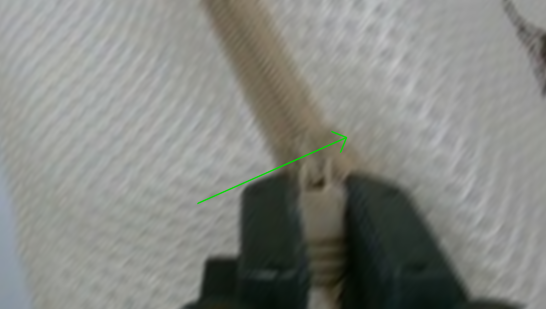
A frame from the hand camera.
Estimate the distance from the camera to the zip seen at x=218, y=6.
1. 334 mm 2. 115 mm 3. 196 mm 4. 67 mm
2
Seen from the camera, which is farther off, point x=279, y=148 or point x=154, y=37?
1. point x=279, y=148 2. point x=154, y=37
2
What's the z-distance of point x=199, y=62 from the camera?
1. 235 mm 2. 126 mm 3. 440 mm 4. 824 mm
2
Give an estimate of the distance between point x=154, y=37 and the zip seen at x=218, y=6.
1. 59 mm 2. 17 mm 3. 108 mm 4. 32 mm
4
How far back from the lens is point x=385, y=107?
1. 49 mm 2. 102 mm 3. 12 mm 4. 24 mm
2
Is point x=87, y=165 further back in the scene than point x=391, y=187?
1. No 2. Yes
2
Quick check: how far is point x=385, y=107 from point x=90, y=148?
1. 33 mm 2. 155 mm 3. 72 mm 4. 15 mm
3
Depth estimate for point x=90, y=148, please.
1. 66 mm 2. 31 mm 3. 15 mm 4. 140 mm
4
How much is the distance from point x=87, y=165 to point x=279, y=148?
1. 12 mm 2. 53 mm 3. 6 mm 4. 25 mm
2
